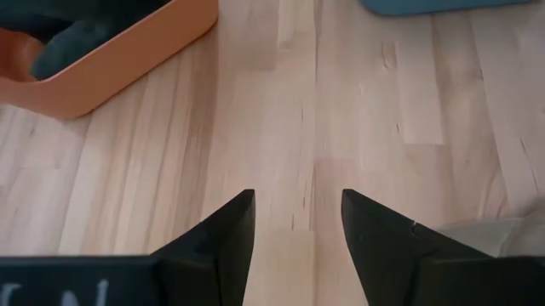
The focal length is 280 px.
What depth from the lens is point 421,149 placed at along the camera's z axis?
0.932 feet

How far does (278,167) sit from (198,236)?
0.220m

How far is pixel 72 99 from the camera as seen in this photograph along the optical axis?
0.285m

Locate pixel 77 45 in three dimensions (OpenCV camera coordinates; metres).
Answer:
(-0.184, -0.103, 0.254)

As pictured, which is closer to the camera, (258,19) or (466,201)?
(466,201)

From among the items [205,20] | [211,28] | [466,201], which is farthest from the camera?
[211,28]

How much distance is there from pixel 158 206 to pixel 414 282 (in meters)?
0.267

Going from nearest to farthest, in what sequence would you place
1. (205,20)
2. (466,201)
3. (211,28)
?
(466,201), (205,20), (211,28)

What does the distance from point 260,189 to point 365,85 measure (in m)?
0.166

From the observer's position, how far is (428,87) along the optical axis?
30.4 centimetres

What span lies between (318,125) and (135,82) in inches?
8.68

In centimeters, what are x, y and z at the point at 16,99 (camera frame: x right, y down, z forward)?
(-23.8, -5.2, 25.1)

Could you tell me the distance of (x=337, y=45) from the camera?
327mm

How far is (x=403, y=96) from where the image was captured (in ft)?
0.994

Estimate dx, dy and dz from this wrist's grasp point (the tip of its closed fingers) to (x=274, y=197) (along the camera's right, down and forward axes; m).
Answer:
(-0.010, 0.023, 0.168)

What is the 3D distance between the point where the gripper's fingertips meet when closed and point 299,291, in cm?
17.7

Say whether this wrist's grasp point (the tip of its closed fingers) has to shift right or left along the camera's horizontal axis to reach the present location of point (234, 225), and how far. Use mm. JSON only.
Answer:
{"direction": "left", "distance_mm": 21}

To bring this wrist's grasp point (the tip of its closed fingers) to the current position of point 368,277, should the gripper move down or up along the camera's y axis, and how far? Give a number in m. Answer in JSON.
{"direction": "down", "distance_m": 0.018}

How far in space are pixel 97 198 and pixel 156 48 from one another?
6.72 inches

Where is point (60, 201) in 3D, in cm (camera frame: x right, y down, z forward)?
(-22.7, 4.9, 28.8)

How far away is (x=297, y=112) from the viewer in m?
0.303

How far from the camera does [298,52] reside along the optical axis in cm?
32.7

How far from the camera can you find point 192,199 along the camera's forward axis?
11.05 inches

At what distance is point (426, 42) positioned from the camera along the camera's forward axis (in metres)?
0.322

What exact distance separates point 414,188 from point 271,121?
0.161 metres

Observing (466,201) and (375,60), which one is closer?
(466,201)
